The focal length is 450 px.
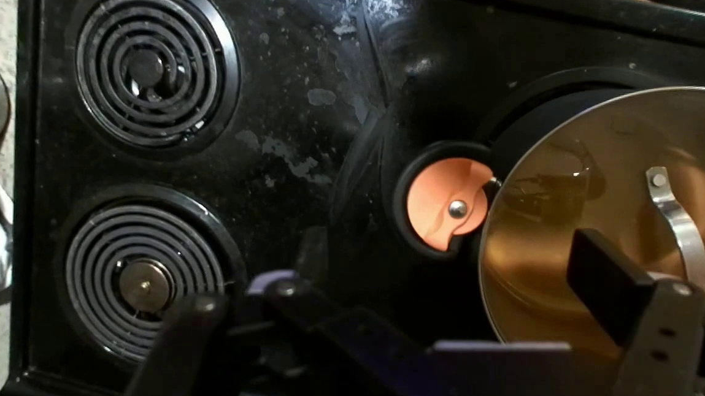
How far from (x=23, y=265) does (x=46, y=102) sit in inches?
7.82

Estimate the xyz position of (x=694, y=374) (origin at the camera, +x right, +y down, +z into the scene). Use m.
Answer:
(0.062, 0.032, 0.080)

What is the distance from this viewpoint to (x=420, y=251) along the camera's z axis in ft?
0.969

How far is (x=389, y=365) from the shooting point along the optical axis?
8.2 centimetres

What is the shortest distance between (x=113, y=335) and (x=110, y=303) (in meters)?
0.040

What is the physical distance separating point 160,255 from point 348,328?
0.457m

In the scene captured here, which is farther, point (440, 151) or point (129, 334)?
point (129, 334)

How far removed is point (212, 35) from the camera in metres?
0.437

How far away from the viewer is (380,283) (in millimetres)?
476

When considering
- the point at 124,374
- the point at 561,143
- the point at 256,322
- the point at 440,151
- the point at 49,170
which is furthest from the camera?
the point at 124,374

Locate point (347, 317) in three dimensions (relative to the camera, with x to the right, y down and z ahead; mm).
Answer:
(-1, 26, 96)

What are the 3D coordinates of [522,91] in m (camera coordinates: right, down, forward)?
(0.155, -0.097, 0.406)

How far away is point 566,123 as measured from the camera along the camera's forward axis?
28.5 cm

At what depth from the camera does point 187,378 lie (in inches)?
3.36

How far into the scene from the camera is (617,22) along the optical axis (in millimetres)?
377

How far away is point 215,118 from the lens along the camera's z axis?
0.457 metres

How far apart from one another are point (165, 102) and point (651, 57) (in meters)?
0.450

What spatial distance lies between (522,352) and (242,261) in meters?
0.426

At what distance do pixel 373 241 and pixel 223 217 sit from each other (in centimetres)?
16.2

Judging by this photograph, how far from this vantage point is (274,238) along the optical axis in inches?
18.90

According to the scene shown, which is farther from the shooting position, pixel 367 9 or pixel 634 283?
pixel 367 9

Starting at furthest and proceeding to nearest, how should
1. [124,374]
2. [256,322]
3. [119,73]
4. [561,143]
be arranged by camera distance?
[124,374], [119,73], [561,143], [256,322]

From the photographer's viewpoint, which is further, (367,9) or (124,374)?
(124,374)
